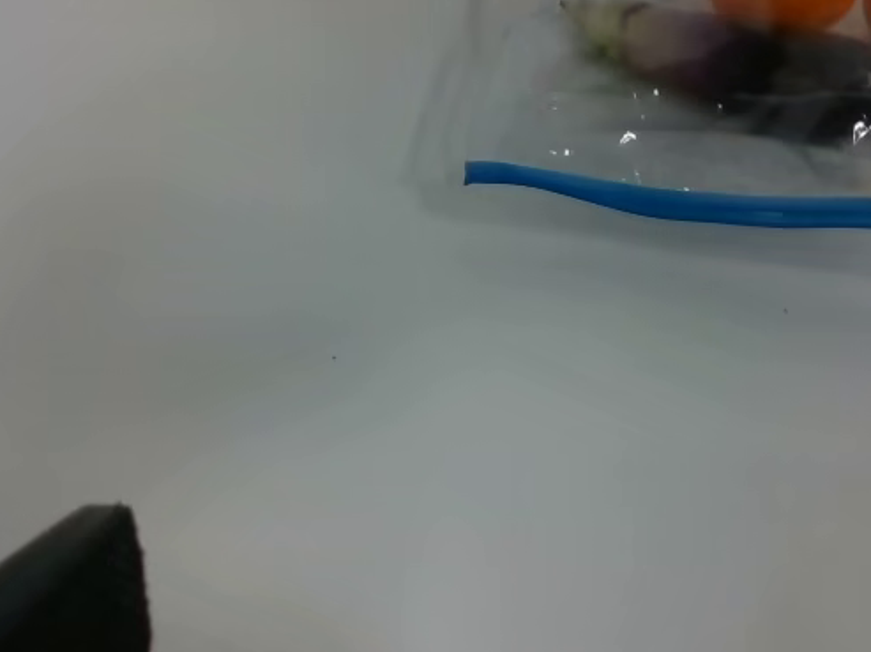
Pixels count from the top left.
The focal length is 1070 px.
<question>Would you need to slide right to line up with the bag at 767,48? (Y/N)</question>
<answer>Y.</answer>
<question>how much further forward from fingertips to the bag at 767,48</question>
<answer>About 40.9cm.</answer>
